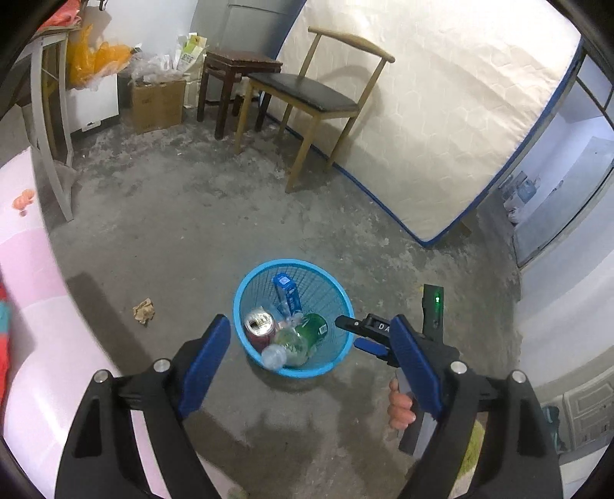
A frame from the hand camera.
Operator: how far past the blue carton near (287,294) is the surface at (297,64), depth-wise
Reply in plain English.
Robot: By about 21.9 inches.
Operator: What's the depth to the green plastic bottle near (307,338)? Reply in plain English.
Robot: 17.7 inches or so.
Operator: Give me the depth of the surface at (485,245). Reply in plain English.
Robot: About 60.9 inches.
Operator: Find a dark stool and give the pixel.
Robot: (234,73)
